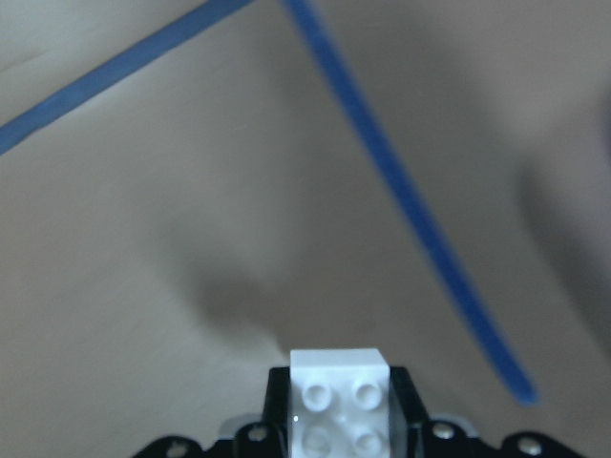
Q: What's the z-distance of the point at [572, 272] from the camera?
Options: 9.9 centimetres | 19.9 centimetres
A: 19.9 centimetres
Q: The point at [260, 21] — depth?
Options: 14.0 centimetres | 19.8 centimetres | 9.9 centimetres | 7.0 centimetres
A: 19.8 centimetres
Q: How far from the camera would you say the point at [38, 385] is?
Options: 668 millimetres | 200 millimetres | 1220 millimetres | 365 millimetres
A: 200 millimetres
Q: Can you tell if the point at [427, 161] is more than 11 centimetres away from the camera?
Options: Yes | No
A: Yes
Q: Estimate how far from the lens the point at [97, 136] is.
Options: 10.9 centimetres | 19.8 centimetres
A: 19.8 centimetres
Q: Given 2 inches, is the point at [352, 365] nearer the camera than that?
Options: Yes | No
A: No
